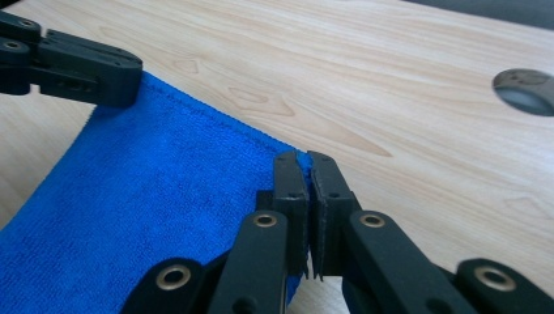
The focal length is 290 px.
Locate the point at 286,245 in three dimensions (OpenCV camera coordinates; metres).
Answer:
(0.002, 0.020, 0.063)

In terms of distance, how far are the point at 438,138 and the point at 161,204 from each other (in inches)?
6.70

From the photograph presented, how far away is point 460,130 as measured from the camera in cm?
18.5

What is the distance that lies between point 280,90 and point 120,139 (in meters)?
0.124

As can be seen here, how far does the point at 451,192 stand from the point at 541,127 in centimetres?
8.3

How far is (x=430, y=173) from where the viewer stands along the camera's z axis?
169 millimetres

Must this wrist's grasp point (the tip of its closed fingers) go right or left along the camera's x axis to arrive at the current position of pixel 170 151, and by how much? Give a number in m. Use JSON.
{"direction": "left", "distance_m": 0.058}

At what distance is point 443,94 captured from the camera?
0.205 meters

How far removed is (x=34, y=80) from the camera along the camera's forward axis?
119 millimetres

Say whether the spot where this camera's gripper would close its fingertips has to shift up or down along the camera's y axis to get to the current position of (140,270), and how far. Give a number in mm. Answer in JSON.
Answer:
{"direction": "down", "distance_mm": 31}

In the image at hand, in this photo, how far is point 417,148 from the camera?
0.180 metres

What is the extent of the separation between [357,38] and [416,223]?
0.175 metres

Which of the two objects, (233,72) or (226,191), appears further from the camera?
(233,72)

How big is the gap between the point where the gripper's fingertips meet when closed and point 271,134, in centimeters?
9.0

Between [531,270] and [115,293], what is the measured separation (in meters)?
0.179

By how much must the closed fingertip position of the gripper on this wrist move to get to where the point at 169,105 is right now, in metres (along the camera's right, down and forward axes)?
(-0.062, -0.032, 0.028)

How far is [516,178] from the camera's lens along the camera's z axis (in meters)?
0.162

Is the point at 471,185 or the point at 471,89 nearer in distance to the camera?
the point at 471,185

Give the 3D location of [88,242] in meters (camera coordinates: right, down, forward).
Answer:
(-0.065, 0.030, 0.097)

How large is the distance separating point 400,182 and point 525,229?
64 millimetres

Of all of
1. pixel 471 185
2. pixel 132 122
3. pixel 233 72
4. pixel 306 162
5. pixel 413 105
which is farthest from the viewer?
pixel 233 72

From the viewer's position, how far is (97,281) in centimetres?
9.2

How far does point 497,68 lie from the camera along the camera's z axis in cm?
21.6

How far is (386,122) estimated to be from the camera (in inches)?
7.68

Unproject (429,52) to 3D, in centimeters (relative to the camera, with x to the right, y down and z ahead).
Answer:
(12.7, -8.6, 23.4)

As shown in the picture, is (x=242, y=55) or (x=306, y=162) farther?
(x=242, y=55)

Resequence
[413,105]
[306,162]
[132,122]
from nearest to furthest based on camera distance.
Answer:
[306,162] < [132,122] < [413,105]
